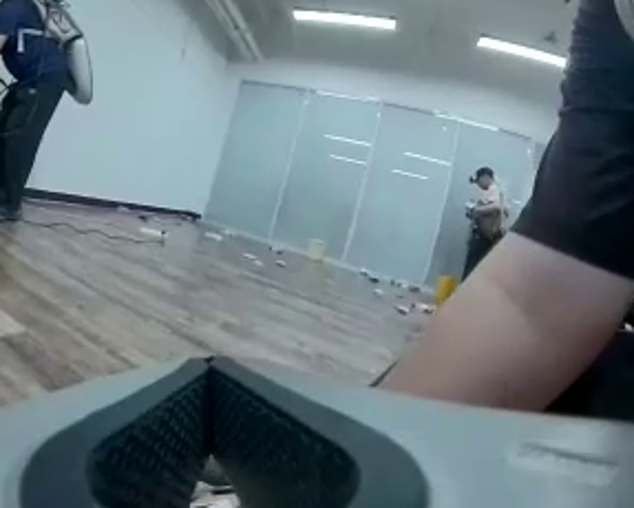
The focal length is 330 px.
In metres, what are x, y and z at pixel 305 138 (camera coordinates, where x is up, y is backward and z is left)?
(1.638, -4.677, 0.105)

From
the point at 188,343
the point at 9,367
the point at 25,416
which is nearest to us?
the point at 25,416

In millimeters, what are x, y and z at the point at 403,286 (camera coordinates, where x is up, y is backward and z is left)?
(-411, -4497, -1097)

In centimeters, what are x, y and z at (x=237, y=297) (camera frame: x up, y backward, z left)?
(-22.8, -170.5, 39.6)

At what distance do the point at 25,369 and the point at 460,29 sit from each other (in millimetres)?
5615

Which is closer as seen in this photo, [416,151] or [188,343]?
[188,343]

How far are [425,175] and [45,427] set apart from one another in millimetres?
4847

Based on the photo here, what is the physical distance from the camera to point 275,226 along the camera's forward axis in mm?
4764

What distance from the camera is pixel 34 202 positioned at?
193.6 centimetres

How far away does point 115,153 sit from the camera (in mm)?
2818

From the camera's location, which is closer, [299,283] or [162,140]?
[299,283]

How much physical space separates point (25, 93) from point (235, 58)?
162.07 inches

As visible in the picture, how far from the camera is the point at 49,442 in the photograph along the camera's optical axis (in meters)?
0.055

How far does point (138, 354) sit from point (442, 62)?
5.204 meters

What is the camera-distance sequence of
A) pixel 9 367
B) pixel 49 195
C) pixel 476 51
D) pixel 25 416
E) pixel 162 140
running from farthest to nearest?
pixel 476 51 > pixel 162 140 > pixel 49 195 > pixel 9 367 > pixel 25 416

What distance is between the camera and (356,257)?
4.675 m

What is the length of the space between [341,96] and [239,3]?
77.16 inches

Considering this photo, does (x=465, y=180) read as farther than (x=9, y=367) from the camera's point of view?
Yes

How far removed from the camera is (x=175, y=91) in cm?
345.4

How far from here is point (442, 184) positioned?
4.520m

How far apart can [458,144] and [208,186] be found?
359.7 cm

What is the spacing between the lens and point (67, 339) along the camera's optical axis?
2.298 feet

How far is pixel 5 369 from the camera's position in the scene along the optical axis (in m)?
0.481
